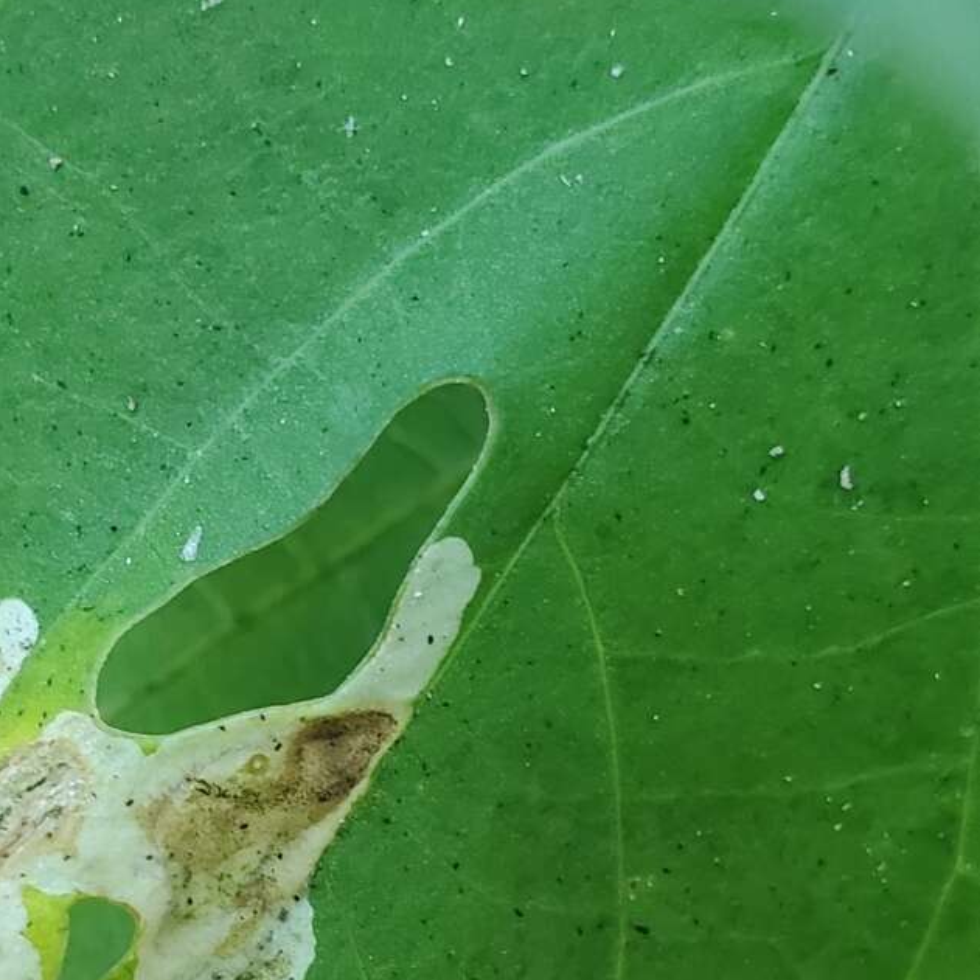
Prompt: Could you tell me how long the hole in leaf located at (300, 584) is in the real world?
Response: 16 mm

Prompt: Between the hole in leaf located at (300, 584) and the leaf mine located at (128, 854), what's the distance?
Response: 17 mm

